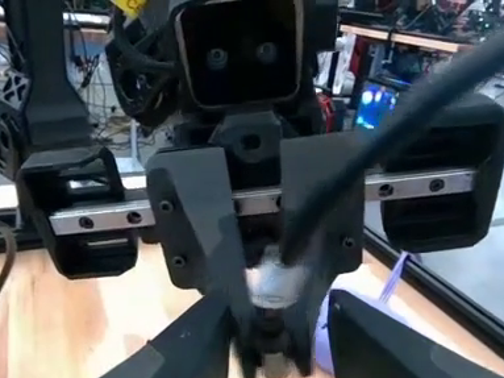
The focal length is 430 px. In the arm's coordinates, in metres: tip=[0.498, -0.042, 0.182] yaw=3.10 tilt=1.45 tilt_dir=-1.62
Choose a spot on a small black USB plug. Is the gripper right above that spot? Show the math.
Small black USB plug: at (269, 349)
Where the gripper would land: (281, 307)
Offset right in the image ≈ -0.003 m
Offset up in the image ≈ -0.009 m
Image right, in the arm's axes = (cos(yaw), sin(yaw)) = (cos(3.10), sin(3.10)) = (-0.999, 0.042)
Image up, in the arm's axes = (-sin(yaw), cos(yaw)) = (-0.042, -0.999)
Move = offset right · image right + offset up · image up = -0.003 · (-0.999, 0.042) + (-0.009) · (-0.042, -0.999) = (0.003, 0.009) m
Target = tip + move = (0.498, -0.042) + (0.003, 0.009) = (0.501, -0.033) m
Distance to move = √(0.003² + 0.009²) = 0.009 m
Lined up (within 0.02 m)? 0.009 < 0.02, so yes
